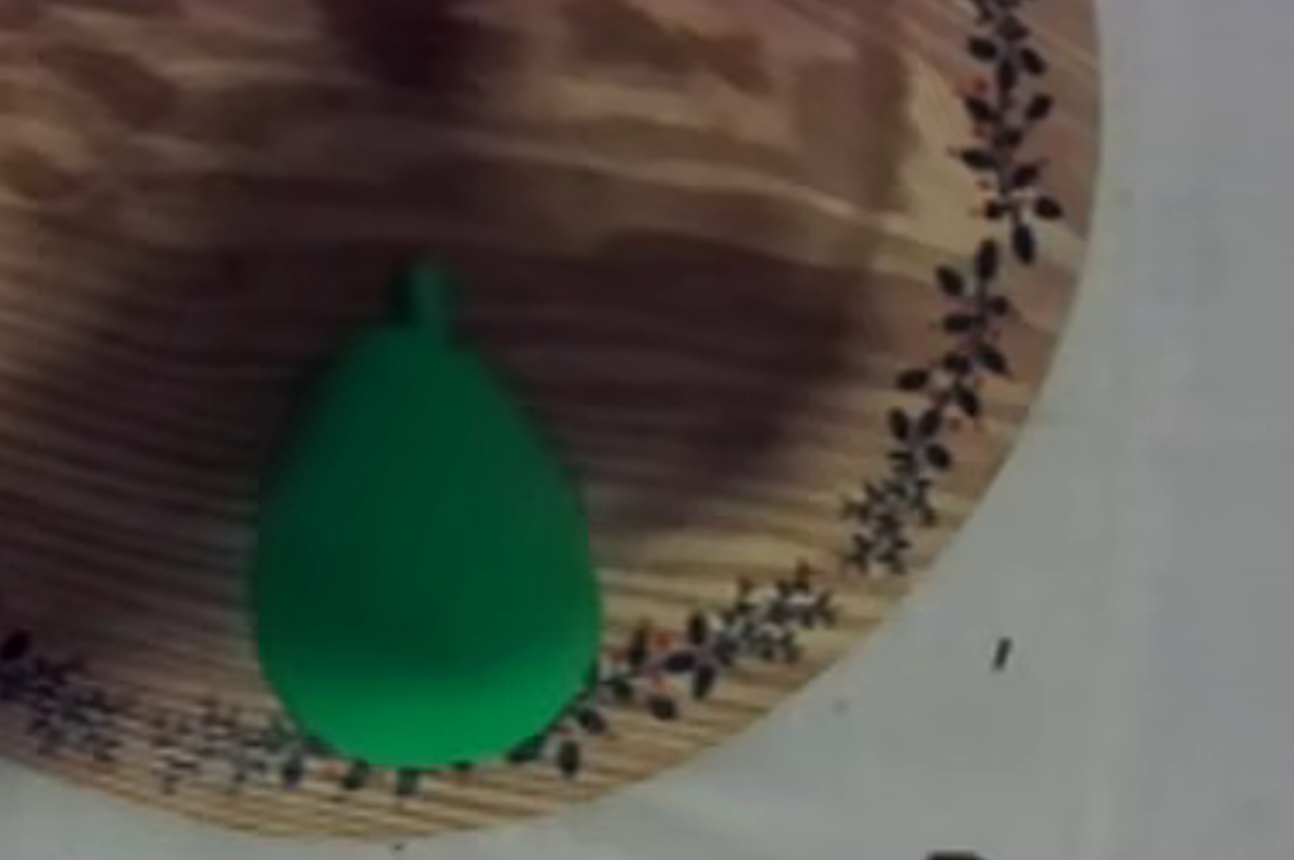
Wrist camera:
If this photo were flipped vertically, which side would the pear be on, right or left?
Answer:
left
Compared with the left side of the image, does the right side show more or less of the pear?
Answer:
less
